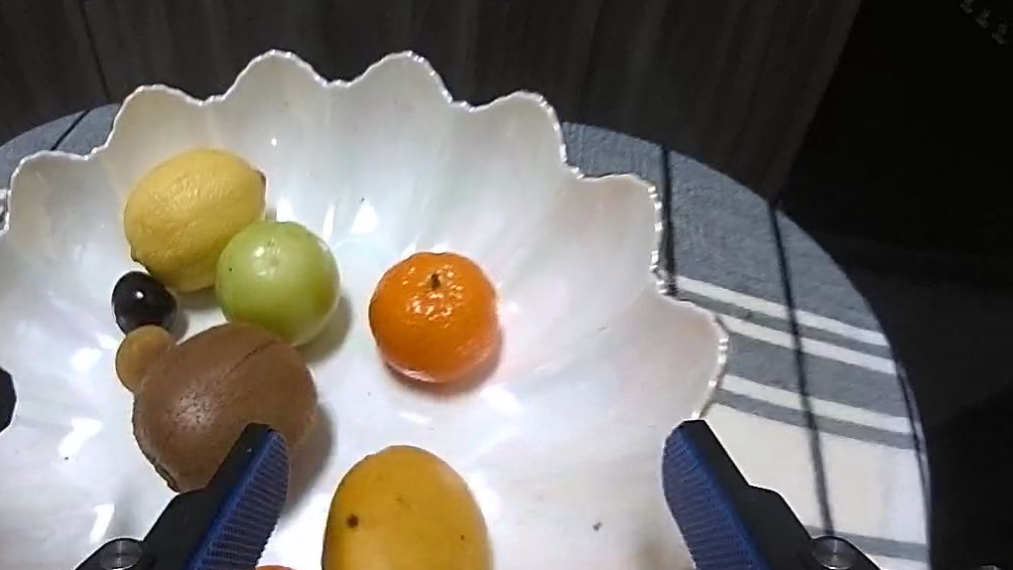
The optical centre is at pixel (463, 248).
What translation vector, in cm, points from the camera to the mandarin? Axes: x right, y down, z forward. -1.4, 1.7, 20.7
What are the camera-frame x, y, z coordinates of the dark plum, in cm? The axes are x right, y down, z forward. -13.1, 1.3, 21.5
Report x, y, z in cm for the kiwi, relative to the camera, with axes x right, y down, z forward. -7.3, 4.1, 16.5
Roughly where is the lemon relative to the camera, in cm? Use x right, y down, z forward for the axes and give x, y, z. -10.7, -1.9, 21.5
